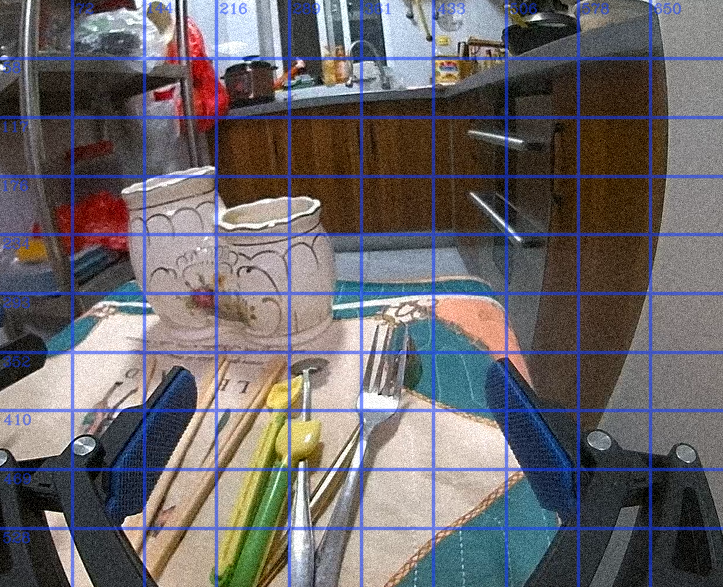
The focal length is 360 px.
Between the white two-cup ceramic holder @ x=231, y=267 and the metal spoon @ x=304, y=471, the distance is fifteen centimetres.
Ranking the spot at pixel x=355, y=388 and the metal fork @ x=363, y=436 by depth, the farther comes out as the spot at pixel x=355, y=388.
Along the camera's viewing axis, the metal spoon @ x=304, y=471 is sixteen centimetres out.
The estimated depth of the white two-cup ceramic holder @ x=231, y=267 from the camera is twenty-four centimetres.
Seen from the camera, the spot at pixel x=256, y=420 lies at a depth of twenty centimetres.
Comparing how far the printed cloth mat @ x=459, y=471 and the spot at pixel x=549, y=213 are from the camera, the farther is the spot at pixel x=549, y=213.
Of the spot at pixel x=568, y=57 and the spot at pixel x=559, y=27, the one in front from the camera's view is the spot at pixel x=568, y=57.
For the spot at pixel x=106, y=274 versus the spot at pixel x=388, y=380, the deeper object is the spot at pixel x=106, y=274.
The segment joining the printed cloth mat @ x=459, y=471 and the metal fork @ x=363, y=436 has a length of five centimetres.
